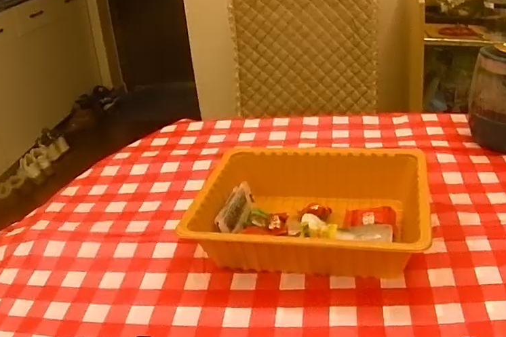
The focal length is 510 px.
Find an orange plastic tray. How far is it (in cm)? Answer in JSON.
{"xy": [396, 250], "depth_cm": 49.8}
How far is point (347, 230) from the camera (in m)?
0.585
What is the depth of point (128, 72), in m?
3.431
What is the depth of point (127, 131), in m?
2.915
